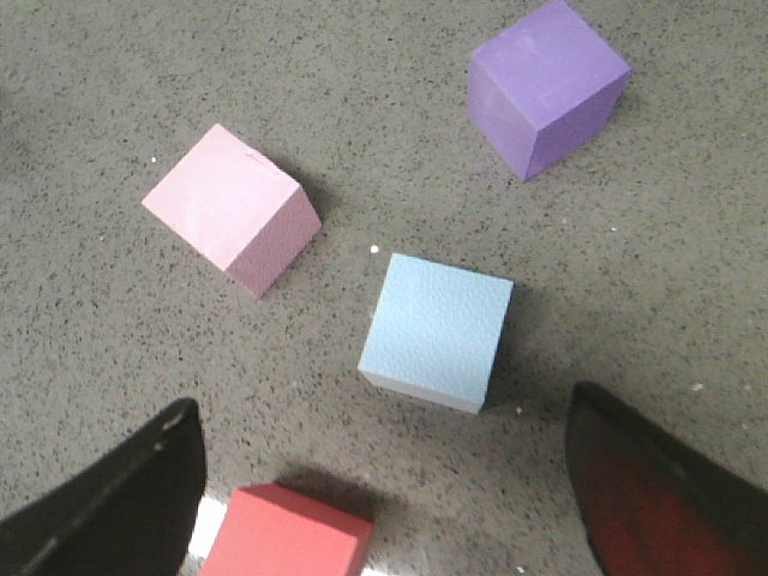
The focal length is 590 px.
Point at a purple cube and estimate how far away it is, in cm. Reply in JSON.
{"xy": [547, 81], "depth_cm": 30.8}
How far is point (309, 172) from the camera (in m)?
0.374
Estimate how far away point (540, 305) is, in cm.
33.5
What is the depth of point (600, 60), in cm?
30.8
